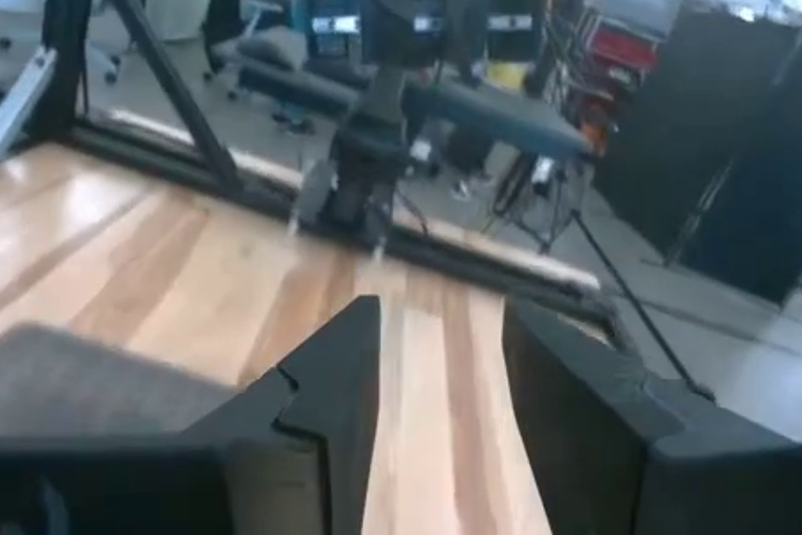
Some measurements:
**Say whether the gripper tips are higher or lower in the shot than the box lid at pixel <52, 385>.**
Higher.

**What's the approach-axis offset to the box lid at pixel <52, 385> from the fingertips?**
5.8 in.

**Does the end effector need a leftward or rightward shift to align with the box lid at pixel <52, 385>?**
Left.

